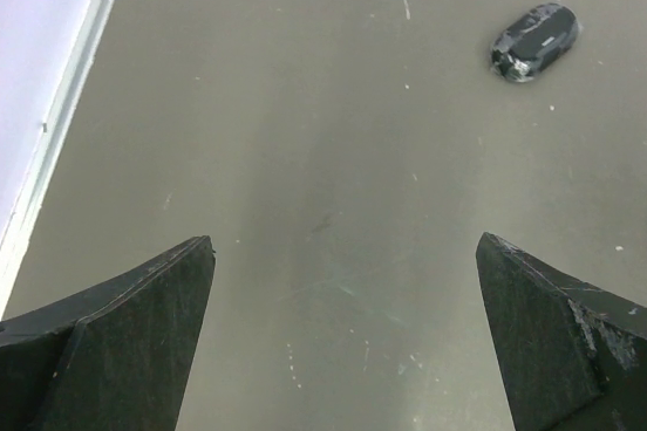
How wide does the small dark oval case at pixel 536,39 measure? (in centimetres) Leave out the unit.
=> 3.9
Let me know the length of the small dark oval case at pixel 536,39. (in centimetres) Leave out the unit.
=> 6.6
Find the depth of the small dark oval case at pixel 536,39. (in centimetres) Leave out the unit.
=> 31.5
